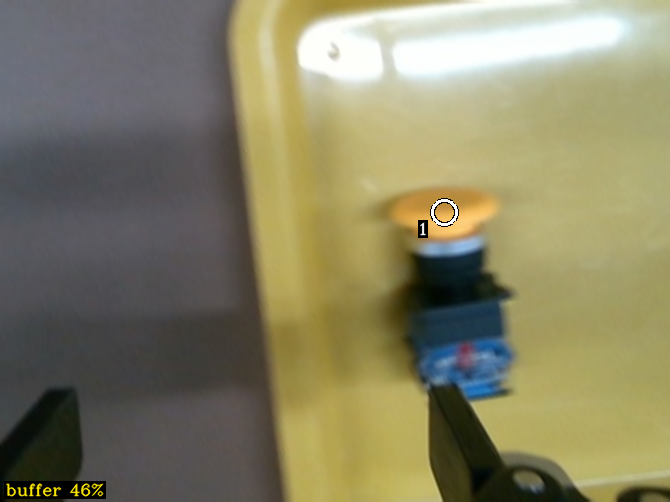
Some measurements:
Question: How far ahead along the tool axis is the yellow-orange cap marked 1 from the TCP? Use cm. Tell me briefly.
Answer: Looks like 6.0cm.

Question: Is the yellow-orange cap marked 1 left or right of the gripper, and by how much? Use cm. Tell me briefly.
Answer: My estimate is 6.7cm to the right.

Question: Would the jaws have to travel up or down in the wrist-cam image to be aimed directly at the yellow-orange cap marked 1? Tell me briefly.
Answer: Looks like up.

